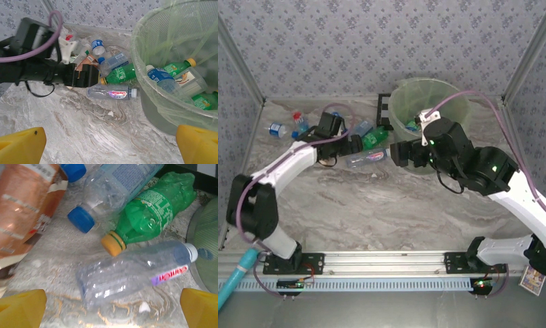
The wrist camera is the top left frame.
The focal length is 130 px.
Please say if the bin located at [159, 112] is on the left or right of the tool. right
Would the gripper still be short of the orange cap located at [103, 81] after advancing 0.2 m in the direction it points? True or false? True
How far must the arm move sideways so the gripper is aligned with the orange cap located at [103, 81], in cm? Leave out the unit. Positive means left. 2
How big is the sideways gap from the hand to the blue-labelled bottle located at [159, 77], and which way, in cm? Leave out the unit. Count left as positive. -12
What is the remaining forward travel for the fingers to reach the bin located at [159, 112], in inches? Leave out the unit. 5
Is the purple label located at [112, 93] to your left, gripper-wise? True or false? False
